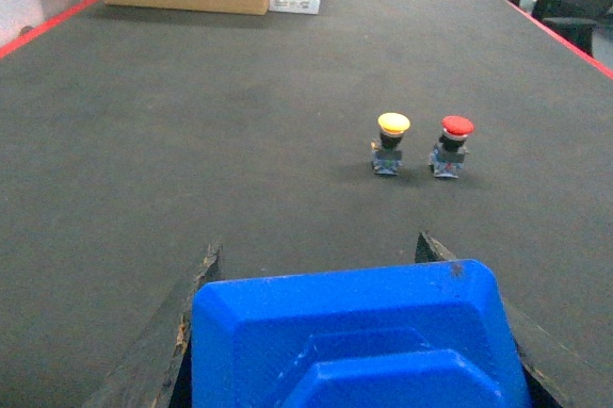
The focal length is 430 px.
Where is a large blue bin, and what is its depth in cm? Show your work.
Position in the image: (401, 336)
Edge pixels: (192, 333), (511, 333)
Span in pixels = 511 − 192 = 319 px
Real span ≈ 4.8 cm
Depth = focal length × real span / span in pixels = 430 × 4.8 / 319 = 6.5 cm
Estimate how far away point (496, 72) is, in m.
0.899
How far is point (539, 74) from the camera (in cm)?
90.9
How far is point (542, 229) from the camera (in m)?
0.501
